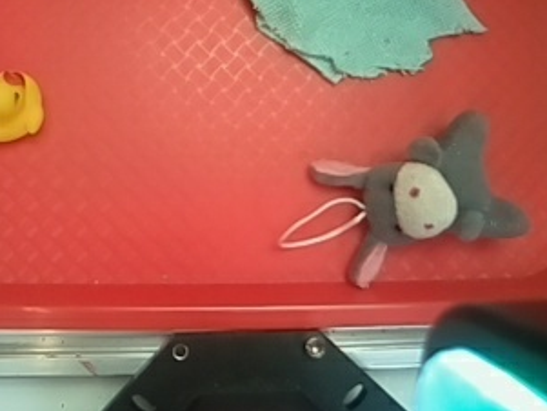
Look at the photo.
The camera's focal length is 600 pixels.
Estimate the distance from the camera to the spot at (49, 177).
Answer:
28.0 centimeters
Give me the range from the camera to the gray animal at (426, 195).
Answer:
26.6 centimeters
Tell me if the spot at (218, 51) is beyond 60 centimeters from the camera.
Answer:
No
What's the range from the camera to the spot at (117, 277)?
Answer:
28.5 centimeters
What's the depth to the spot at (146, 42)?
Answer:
28.6 centimeters
